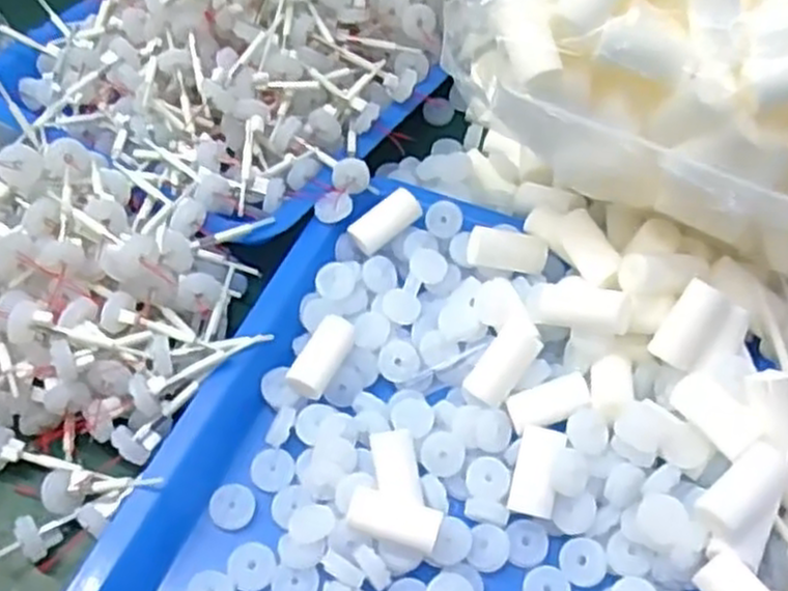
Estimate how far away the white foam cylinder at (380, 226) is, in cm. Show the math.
Opposite edges: (356, 245), (415, 197)
Actual span ≈ 4.3 cm
Apparent span = √((415 − 356)² + (245 − 197)²) = 76 px
Focal length ≈ 810 px
Depth = focal length × actual span / apparent span = 810 × 4.3 / 76 = 45.8 cm
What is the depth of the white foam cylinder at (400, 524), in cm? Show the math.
Opposite edges: (349, 504), (438, 534)
Actual span ≈ 4.1 cm
Apparent span = √((438 − 349)² + (534 − 504)²) = 94 px
Depth = focal length × actual span / apparent span = 810 × 4.1 / 94 = 35.3 cm
